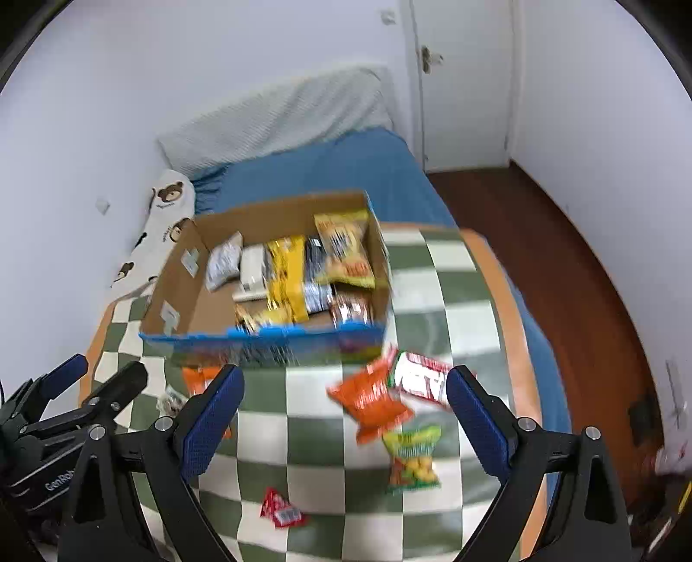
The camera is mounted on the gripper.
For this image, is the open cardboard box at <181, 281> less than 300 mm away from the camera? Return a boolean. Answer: false
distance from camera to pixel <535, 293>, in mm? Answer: about 1185 mm
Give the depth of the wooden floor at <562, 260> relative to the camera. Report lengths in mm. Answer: about 1262 mm
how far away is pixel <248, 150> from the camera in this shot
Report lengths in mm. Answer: about 1468 mm
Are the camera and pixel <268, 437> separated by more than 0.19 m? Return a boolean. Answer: true
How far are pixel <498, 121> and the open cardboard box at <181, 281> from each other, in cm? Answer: about 223.7 cm
